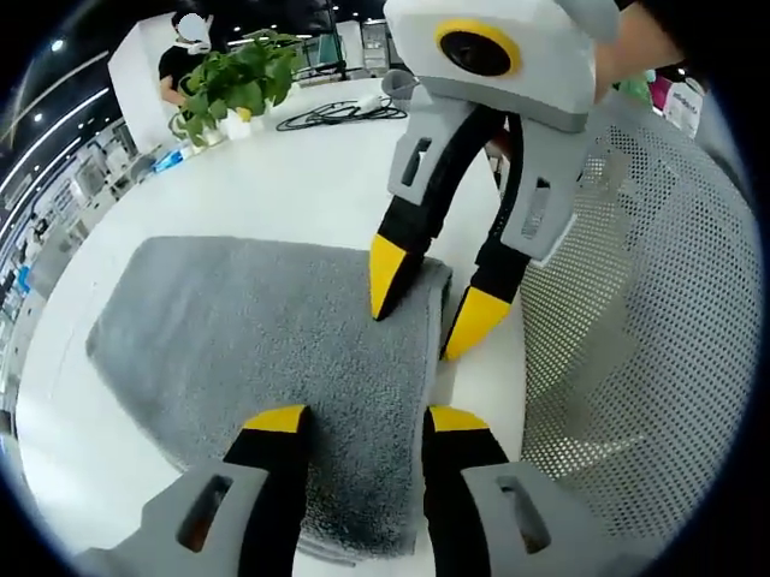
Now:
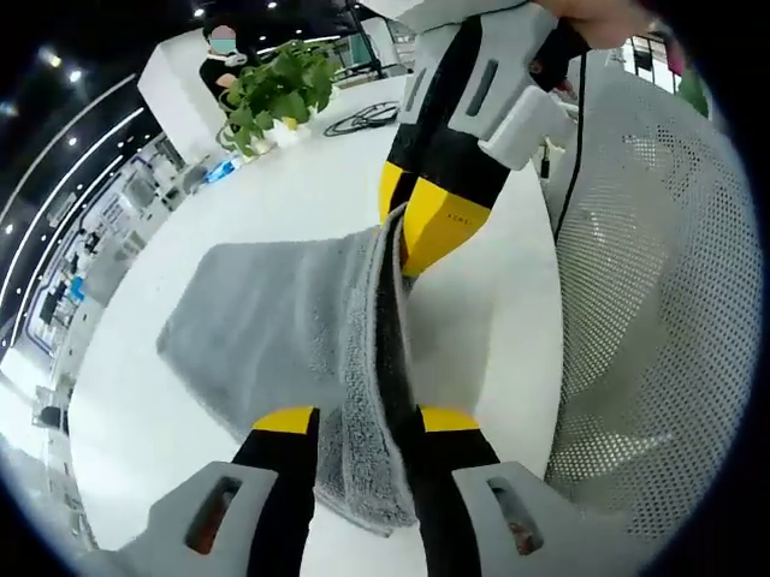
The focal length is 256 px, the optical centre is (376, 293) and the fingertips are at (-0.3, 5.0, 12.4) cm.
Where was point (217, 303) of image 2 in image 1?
[149, 302]
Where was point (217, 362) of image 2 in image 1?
[148, 370]
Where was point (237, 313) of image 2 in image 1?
[171, 314]
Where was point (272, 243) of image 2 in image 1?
[210, 237]
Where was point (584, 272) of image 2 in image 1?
[540, 284]
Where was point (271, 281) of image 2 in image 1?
[207, 281]
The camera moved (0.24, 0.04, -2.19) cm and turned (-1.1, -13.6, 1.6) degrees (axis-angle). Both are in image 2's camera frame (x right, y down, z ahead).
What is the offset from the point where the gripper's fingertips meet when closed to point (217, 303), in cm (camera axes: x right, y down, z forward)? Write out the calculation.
Same point in image 1: (149, 302)
Lens distortion: too large to triangulate
Estimated depth ≈ 24.3 cm
Right of the camera ≈ -17.5 cm
Down from the camera ≈ 1.1 cm
Offset = (right, down, depth) - fingertips = (-17.5, 1.1, 24.3) - (-0.3, 5.0, 12.4) = (-17.2, -3.9, 11.9) cm
Would the fingertips close on that exact spot? no
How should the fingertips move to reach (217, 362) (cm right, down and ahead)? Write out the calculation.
Same point in image 1: (148, 370)
Lens distortion: too large to triangulate
Estimated depth ≈ 19.6 cm
Right of the camera ≈ -14.6 cm
Down from the camera ≈ 6.3 cm
Offset = (right, down, depth) - fingertips = (-14.6, 6.3, 19.6) - (-0.3, 5.0, 12.4) = (-14.3, 1.3, 7.2) cm
Would the fingertips close on that exact spot? no
